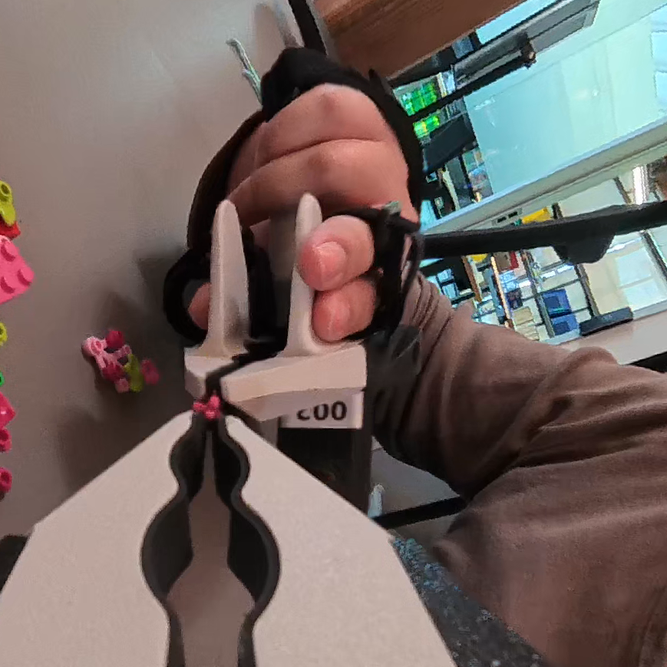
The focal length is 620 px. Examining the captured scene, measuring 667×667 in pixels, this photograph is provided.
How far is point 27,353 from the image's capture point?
19.1 cm

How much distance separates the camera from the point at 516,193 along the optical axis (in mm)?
3093

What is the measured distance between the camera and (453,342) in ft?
1.586

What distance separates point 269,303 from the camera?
0.776 feet

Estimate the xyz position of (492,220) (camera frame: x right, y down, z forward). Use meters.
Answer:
(0.652, -0.422, 3.178)

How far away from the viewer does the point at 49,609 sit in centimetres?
7.0

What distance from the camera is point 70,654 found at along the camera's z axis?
64 mm

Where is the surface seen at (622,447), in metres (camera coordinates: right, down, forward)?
(0.166, 0.077, 0.404)

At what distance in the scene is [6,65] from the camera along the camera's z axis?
244 mm

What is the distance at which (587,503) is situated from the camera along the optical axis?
37.8 centimetres

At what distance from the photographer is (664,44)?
446.4 centimetres
